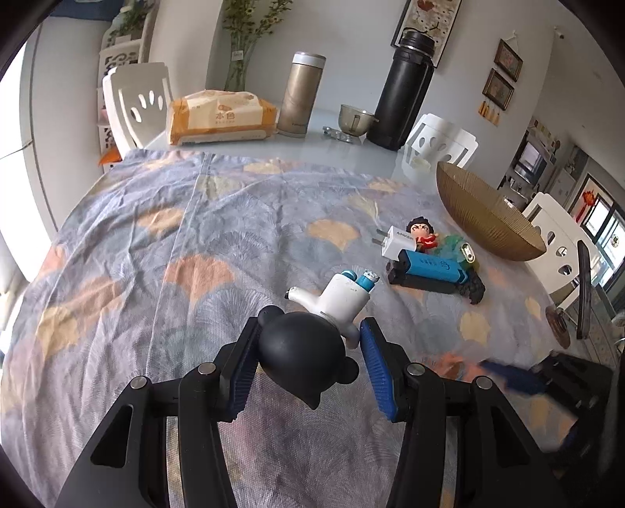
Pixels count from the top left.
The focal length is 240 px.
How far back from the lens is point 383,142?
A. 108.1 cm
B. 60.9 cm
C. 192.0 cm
B
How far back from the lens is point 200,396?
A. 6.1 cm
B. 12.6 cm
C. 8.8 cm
A
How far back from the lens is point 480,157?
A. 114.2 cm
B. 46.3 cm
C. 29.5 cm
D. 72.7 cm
A
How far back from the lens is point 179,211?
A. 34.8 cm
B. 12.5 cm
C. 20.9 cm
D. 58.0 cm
C
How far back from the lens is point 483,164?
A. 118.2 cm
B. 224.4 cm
A
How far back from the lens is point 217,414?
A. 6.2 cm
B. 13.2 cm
A
